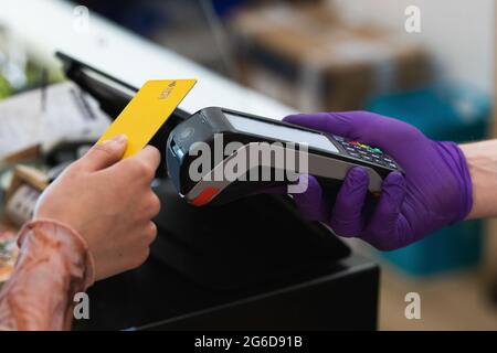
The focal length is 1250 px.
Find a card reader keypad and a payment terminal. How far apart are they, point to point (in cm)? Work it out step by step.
Card reader keypad: pixel (366, 152), depth ≈ 88.6 cm
Payment terminal: pixel (258, 153), depth ≈ 80.9 cm
Difference in the image plane ≈ 7.7 cm
Depth difference = 88.6 − 80.9 = 7.7 cm
Distance = √(difference in the image plane² + depth difference²) = √(7.7² + 7.7²) = 10.9 cm
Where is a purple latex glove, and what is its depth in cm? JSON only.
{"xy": [399, 193], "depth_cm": 87.4}
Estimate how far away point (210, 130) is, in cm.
80.1
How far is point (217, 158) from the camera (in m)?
0.800
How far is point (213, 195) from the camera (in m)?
0.812
